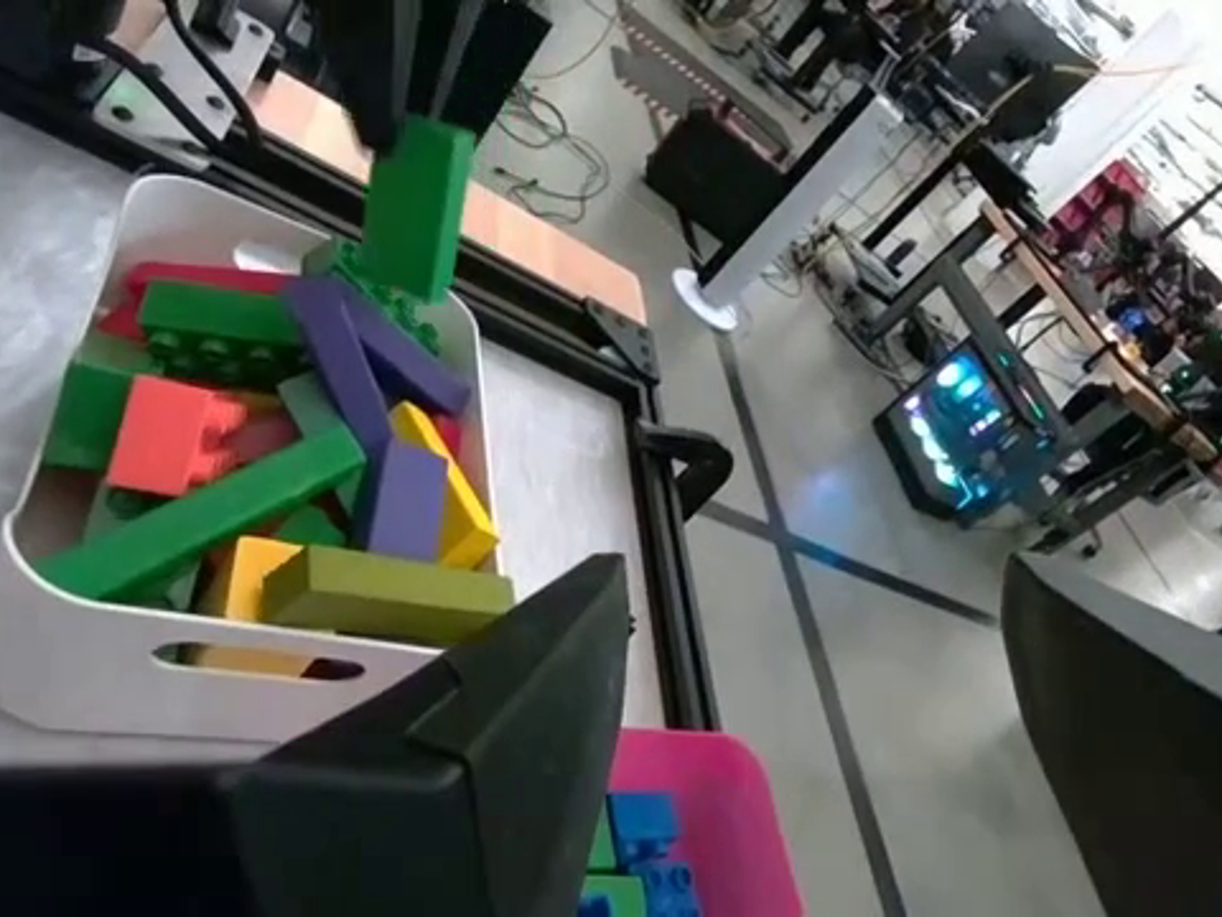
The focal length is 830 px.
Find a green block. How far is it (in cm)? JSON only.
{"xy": [362, 594], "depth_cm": 23.2}
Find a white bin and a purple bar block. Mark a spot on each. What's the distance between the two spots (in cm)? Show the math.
White bin: at (75, 676), depth ≈ 23.0 cm
Purple bar block: at (311, 294), depth ≈ 27.6 cm
Gap in the image plane ≈ 12.5 cm
Depth gap = 27.6 - 23.0 = 4.6 cm
Straight-line distance = √(gap in the image plane² + depth gap²) = √(12.5² + 4.6²) = 13.3 cm
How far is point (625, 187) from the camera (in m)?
3.21
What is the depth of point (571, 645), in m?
0.08
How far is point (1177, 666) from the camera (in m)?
0.07
